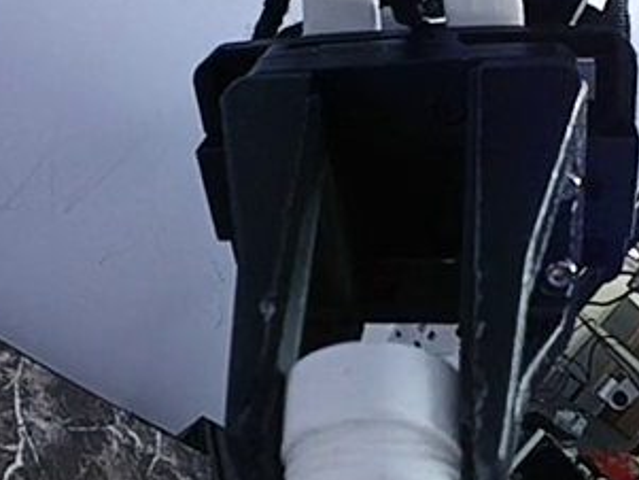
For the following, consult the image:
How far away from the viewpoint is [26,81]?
2.229 feet

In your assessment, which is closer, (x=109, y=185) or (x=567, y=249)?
(x=567, y=249)

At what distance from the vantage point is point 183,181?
0.753m

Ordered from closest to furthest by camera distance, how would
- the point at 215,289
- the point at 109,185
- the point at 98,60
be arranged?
the point at 98,60, the point at 109,185, the point at 215,289

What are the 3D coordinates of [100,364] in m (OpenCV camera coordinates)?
(-0.252, 0.141, 0.804)

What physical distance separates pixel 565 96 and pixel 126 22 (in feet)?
2.074

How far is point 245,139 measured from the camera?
0.135 meters

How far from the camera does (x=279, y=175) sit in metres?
0.128

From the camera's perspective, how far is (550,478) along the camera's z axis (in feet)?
11.722

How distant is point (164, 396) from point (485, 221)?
0.777 m

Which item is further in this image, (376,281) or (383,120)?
(376,281)

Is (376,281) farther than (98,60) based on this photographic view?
No

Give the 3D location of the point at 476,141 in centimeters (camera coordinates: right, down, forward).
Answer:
(2.7, -1.7, 12.3)

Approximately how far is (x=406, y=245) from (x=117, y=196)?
2.036 feet

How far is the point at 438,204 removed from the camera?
0.161m

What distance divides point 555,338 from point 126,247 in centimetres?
66.7

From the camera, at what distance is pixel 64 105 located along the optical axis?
0.696 meters

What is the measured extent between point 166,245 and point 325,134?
643 millimetres

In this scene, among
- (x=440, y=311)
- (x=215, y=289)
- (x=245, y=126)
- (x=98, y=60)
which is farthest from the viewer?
(x=215, y=289)

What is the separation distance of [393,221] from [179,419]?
74.4 centimetres

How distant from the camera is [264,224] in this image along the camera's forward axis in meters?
0.122

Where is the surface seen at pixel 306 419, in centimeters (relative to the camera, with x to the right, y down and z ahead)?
(-0.2, 2.4, 9.8)

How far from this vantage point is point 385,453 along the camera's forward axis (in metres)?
0.091
